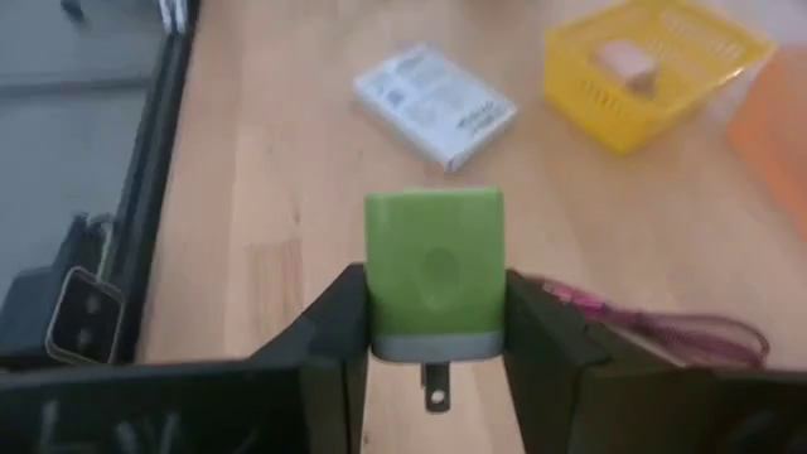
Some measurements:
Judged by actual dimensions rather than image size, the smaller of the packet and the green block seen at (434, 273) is the green block.
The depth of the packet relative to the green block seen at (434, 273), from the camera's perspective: farther.
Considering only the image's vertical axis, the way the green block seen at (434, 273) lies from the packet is down.
